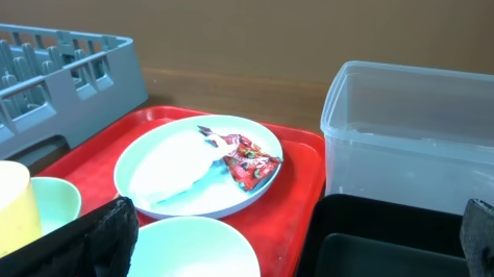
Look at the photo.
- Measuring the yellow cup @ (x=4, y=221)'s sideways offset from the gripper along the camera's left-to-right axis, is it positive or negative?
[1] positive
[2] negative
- [2] negative
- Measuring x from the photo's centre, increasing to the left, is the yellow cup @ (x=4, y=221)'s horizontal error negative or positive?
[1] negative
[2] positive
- [2] positive
